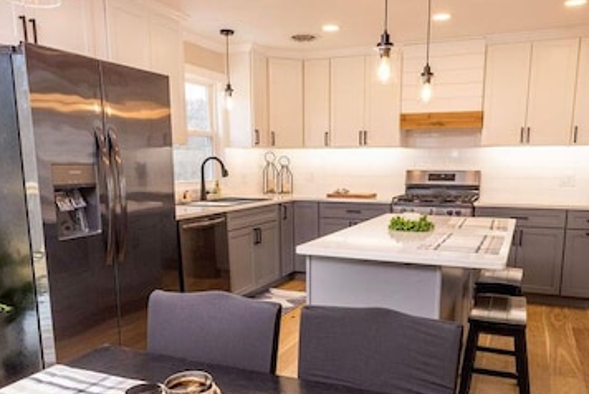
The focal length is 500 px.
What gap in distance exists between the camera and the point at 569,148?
182 inches

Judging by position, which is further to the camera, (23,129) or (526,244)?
(526,244)

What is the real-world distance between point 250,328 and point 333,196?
4.03 m

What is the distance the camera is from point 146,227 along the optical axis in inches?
118

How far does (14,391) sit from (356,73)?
14.9 ft

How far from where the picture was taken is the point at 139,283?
2.95 metres

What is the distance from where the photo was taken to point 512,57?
454 cm

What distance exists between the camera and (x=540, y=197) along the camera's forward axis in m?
4.71

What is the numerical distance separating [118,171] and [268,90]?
281cm

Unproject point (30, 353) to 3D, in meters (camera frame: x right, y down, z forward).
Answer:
(-1.30, 0.78, 2.47)

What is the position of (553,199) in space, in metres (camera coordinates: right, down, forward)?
(2.50, 0.03, 4.66)

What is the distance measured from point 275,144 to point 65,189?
2941 mm

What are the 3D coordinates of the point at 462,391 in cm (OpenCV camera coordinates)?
(79, 91, 219)

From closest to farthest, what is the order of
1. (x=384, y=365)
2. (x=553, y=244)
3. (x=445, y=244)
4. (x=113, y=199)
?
(x=384, y=365)
(x=445, y=244)
(x=113, y=199)
(x=553, y=244)

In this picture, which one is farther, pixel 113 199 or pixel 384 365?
pixel 113 199

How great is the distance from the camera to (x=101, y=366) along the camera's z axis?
1.35m

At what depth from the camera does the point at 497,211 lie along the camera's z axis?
434 cm

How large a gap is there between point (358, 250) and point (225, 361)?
911mm

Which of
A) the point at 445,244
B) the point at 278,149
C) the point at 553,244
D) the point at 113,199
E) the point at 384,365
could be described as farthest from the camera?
the point at 278,149

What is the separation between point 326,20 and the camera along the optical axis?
419 centimetres

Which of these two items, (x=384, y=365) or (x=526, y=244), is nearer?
(x=384, y=365)

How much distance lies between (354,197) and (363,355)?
3989mm

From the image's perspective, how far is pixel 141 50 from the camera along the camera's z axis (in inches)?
144
